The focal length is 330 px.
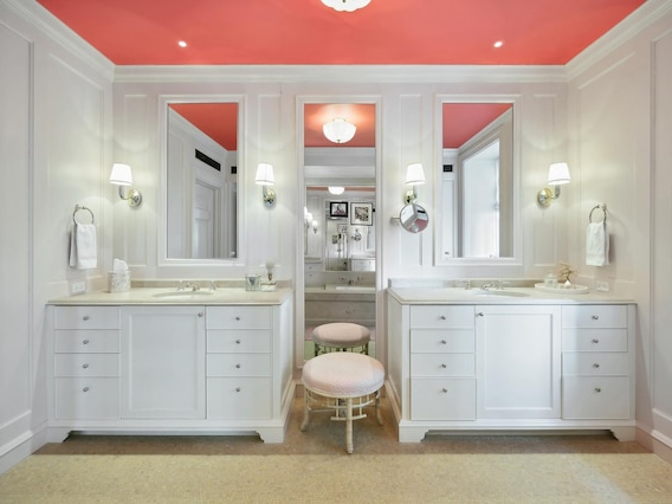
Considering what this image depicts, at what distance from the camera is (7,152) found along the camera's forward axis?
1897 millimetres

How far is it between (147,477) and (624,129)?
139 inches

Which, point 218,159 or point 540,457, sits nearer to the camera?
point 540,457

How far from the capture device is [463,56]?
2.46 m

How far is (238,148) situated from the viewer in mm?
2686

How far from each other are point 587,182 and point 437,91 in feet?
4.38

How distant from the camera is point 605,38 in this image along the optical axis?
221 centimetres

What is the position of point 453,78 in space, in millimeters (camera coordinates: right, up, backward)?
(942, 1381, -2629)

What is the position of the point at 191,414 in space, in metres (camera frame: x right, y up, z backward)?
(-0.89, -1.00, -2.07)

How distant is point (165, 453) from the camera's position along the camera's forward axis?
1994mm

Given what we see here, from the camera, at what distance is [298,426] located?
2253mm

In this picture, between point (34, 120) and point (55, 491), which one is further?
point (34, 120)

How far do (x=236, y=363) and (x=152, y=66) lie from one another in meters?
2.38

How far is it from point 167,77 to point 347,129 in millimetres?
1483

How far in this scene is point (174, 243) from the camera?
2719 mm

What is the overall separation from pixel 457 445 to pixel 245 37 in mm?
2992

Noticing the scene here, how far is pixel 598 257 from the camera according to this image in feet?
7.31

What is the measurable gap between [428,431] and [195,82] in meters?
3.09

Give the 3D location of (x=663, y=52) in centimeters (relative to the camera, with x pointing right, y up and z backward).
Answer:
(191, 116, -189)

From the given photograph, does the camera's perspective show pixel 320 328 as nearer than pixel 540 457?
No

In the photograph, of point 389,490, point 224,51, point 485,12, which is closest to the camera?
point 389,490

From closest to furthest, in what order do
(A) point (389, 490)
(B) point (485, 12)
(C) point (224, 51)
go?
(A) point (389, 490) < (B) point (485, 12) < (C) point (224, 51)

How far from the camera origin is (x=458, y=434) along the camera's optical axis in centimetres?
212
